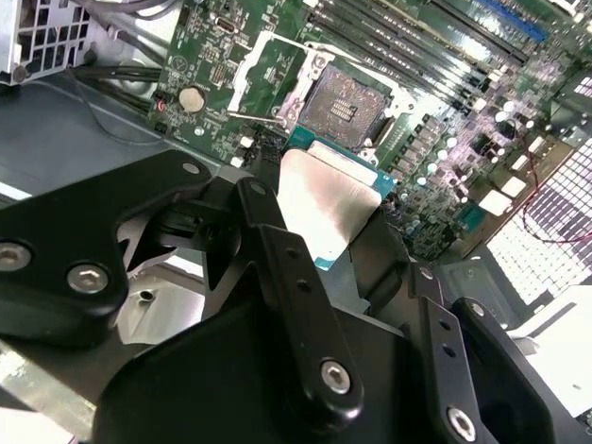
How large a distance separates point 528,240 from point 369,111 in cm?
16.0

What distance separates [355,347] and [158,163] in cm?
6.8

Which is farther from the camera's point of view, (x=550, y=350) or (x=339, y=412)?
(x=550, y=350)

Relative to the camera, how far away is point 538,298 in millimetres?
257

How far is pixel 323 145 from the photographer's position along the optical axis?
13.7 cm

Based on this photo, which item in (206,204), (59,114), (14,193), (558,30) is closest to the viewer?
(206,204)

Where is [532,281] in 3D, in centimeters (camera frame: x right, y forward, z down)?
(17.1, 26.8, 4.3)

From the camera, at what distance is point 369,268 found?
5.48 inches

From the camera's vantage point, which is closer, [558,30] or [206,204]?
[206,204]

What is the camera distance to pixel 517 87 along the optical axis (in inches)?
11.54

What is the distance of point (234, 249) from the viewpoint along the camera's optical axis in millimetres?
101

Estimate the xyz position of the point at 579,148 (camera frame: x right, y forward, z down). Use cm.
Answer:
(21.3, 27.9, -5.5)

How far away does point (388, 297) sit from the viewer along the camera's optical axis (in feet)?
0.395

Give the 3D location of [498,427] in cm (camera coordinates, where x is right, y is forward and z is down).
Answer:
(4.6, 8.4, 4.6)

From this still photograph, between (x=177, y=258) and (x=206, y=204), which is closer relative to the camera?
(x=206, y=204)

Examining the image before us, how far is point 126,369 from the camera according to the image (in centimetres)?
5.7

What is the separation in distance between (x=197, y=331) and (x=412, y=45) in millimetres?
281

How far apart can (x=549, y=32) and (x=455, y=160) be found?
111 millimetres

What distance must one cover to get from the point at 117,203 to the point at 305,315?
47 millimetres

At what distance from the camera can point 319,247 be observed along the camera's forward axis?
0.159m

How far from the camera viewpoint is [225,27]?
0.279m

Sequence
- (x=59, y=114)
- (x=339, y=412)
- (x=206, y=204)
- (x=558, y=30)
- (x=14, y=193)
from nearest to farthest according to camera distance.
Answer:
(x=339, y=412) → (x=206, y=204) → (x=14, y=193) → (x=558, y=30) → (x=59, y=114)
